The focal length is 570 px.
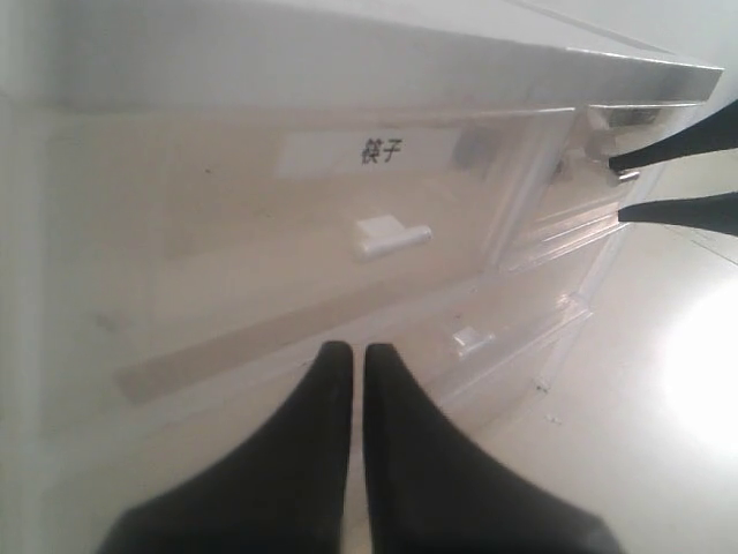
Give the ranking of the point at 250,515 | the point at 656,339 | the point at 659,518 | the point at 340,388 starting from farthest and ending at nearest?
the point at 656,339 → the point at 659,518 → the point at 340,388 → the point at 250,515

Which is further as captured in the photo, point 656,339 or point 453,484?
point 656,339

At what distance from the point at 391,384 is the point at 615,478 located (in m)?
0.28

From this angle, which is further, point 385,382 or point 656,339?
point 656,339

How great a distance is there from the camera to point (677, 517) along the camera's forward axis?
307mm

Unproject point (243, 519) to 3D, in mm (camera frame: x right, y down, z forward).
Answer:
(-12, 25, 54)

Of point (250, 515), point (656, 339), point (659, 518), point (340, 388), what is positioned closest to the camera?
point (250, 515)

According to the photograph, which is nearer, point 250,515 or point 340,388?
point 250,515

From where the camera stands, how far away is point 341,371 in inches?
3.95

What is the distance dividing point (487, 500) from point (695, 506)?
330mm

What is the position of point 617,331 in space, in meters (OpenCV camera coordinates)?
(0.204, 0.065, 0.466)

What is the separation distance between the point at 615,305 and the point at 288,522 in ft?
1.66

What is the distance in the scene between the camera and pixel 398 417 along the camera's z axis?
8.4 centimetres

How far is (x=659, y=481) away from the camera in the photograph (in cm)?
32.8

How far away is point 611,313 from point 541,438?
0.20 m

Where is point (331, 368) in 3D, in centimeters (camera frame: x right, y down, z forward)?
(-0.6, 2.1, 10.0)

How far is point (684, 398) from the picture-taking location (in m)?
0.41

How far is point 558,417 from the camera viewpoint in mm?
353

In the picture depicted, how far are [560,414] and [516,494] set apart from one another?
0.32 m

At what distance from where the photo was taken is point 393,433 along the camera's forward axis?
0.08 m

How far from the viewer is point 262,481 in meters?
0.06

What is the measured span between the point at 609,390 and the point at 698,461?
0.06m

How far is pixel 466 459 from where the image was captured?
72 mm
